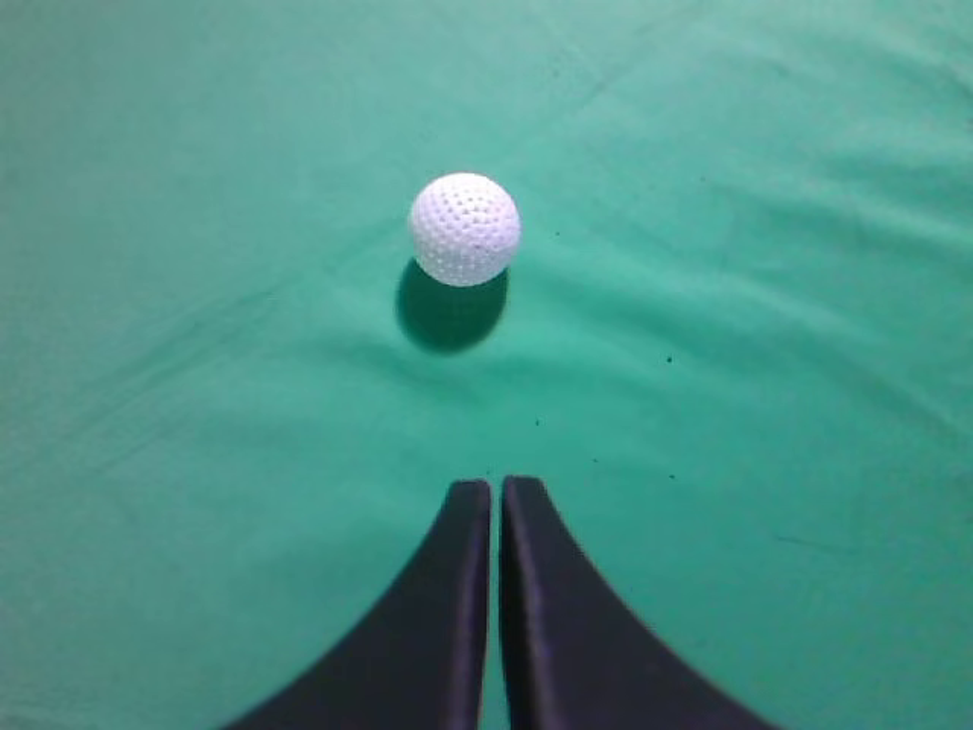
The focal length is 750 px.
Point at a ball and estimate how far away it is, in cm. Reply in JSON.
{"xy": [464, 219], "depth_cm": 25.1}
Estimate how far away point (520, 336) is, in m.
0.278
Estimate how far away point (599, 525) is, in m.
0.259
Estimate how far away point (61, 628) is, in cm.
25.5
